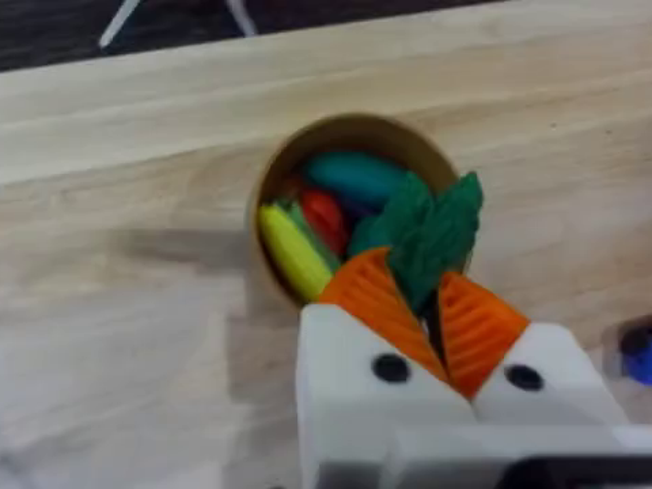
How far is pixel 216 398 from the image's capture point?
35.7cm

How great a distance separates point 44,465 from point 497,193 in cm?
40.8

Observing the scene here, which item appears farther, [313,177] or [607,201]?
[607,201]

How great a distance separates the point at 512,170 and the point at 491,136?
35 millimetres

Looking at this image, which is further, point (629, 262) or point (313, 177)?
point (629, 262)

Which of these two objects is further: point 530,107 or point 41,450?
point 530,107

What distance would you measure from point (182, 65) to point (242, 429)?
0.289 m

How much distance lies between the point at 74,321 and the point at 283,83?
0.816 ft

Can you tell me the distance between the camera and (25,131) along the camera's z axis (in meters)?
0.359

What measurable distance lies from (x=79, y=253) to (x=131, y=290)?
0.047m

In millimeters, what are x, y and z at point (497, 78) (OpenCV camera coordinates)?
(152, -148, 457)

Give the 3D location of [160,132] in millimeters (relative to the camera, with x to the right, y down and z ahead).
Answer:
(-130, -89, 382)

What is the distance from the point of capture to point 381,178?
32.8 cm

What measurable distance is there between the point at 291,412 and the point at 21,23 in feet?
4.045

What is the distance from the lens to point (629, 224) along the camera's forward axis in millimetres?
460

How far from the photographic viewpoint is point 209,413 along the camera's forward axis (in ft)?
1.162

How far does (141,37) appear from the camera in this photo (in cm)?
117.2

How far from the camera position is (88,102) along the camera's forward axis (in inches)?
14.69

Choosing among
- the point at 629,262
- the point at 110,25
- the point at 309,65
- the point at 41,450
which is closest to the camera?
the point at 41,450

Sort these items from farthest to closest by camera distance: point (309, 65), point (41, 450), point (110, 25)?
point (110, 25) → point (309, 65) → point (41, 450)

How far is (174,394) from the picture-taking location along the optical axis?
35.1 cm

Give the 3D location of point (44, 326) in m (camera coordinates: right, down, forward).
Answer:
(-0.202, 0.059, 0.339)

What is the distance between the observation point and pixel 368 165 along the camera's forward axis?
329 millimetres
